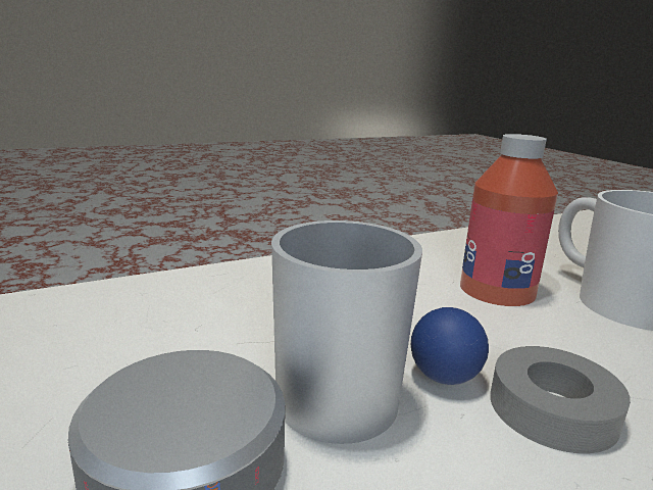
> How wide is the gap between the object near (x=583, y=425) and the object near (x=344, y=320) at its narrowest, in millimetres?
50
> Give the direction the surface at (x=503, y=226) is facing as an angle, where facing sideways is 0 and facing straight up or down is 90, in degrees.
0
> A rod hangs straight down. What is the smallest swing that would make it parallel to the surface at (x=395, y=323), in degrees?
2
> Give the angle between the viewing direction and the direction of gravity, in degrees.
70
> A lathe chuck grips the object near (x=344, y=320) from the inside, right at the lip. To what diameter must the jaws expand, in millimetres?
63
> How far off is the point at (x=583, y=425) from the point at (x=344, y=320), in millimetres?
124
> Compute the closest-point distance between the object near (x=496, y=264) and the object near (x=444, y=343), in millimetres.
93
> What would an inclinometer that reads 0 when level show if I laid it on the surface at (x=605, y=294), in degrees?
86
